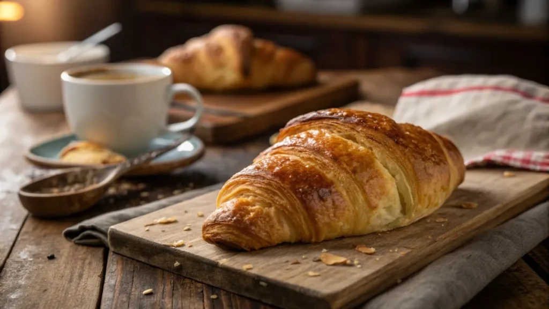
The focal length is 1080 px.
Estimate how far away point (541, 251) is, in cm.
68.8
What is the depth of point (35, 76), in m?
1.042
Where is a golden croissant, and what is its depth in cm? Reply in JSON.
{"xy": [336, 181], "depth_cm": 64.8}
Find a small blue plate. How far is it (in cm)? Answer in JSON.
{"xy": [153, 168], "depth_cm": 79.2}
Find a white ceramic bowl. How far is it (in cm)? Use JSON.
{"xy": [45, 72], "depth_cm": 104.0}
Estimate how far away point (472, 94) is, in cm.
86.5
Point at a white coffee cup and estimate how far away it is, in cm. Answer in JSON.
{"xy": [123, 104], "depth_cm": 83.1}
